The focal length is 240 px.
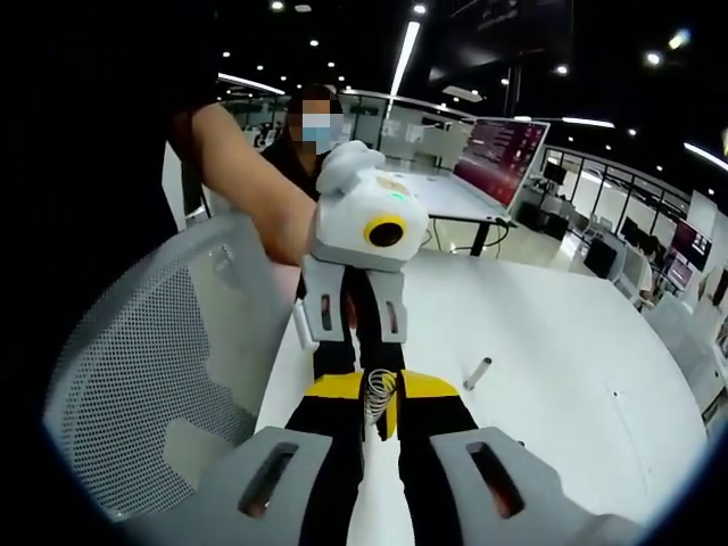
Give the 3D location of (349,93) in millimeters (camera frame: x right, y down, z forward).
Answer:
(-599, -4272, 4719)

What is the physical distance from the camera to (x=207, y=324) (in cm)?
20.3

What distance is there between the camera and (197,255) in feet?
0.663

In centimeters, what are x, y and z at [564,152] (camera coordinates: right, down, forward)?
(492.2, -301.9, 422.9)

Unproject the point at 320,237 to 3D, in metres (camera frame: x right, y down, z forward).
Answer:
(-0.035, -0.021, 0.154)

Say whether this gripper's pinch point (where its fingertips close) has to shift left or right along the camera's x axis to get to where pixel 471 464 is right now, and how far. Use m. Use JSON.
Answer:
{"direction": "right", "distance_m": 0.021}

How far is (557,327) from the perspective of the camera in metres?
0.410

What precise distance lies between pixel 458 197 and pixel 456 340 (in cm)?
35.5

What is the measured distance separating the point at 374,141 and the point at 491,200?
5.602 metres

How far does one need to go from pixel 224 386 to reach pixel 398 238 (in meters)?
0.235

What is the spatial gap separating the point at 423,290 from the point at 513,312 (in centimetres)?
20.1

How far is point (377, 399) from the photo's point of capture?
140 millimetres

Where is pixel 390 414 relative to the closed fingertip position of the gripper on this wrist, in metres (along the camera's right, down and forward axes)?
(0.007, 0.032, 0.011)

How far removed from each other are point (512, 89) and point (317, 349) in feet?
2.522

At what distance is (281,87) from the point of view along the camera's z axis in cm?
423.3

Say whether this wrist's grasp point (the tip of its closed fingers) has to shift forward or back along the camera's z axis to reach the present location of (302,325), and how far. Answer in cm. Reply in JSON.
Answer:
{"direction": "forward", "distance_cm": 2.2}

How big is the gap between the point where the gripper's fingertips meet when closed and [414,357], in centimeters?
20.4

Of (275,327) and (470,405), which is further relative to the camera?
(275,327)

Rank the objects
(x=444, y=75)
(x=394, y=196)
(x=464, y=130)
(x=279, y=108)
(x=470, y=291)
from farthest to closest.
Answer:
(x=464, y=130) > (x=279, y=108) > (x=444, y=75) > (x=470, y=291) > (x=394, y=196)

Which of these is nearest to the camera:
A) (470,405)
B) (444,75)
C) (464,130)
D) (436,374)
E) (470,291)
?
(470,405)

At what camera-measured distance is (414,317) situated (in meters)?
0.385

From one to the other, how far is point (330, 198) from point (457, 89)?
5.861 meters

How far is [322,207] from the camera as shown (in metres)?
0.157

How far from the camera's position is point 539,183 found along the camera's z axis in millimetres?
4105

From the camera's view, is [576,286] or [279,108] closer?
[576,286]

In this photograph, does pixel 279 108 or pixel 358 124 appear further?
pixel 358 124

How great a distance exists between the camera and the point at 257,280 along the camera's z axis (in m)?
0.297
